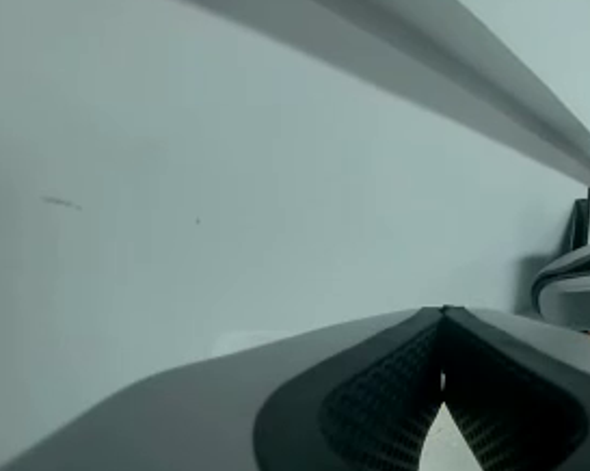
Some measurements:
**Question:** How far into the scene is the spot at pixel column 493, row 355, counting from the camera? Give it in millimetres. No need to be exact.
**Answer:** Roughly 78 millimeters

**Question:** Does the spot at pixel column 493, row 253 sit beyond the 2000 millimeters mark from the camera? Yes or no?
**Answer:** No

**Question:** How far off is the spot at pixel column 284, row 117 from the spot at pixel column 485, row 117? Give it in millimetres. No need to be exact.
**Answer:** Roughly 589 millimeters

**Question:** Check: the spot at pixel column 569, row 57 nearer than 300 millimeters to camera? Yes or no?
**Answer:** No

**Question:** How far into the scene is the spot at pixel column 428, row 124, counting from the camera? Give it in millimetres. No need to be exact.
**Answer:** Roughly 659 millimeters

